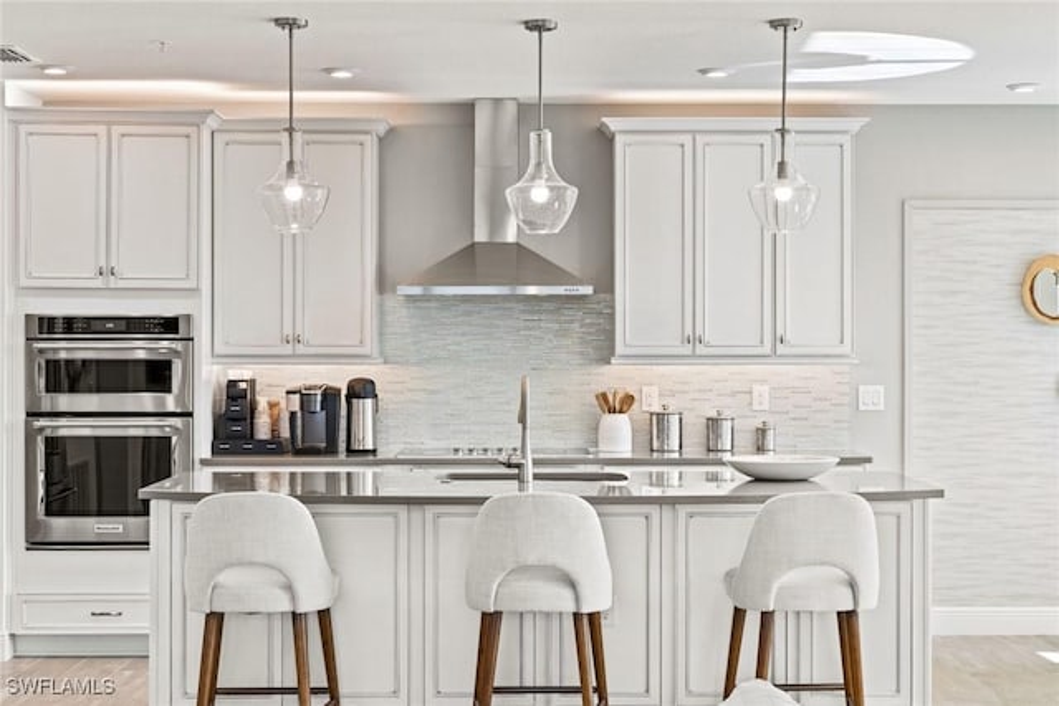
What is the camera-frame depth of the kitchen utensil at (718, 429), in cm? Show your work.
Edges: (720, 410), (720, 453)
Physical size parallel to the image plane: about 21.6 cm
Apparent size = 453 - 410 = 43 px
Focal length: about 1310 px
Distance = focal length * physical size / apparent size = 1310 * 21.6 / 43 = 658.0 cm
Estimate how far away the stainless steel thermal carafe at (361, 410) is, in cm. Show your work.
Edges: (361, 377), (361, 453)
Physical size parallel to the image plane: about 37.2 cm
Apparent size = 453 - 377 = 76 px
Distance = focal length * physical size / apparent size = 1310 * 37.2 / 76 = 641.2 cm
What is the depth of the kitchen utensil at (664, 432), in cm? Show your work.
Edges: (666, 404), (666, 453)
Physical size parallel to the image plane: about 24.5 cm
Apparent size = 453 - 404 = 49 px
Distance = focal length * physical size / apparent size = 1310 * 24.5 / 49 = 655.0 cm
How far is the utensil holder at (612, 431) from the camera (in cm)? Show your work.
Edges: (614, 413), (614, 453)
Physical size parallel to the image plane: about 19.9 cm
Apparent size = 453 - 413 = 40 px
Distance = focal length * physical size / apparent size = 1310 * 19.9 / 40 = 651.7 cm
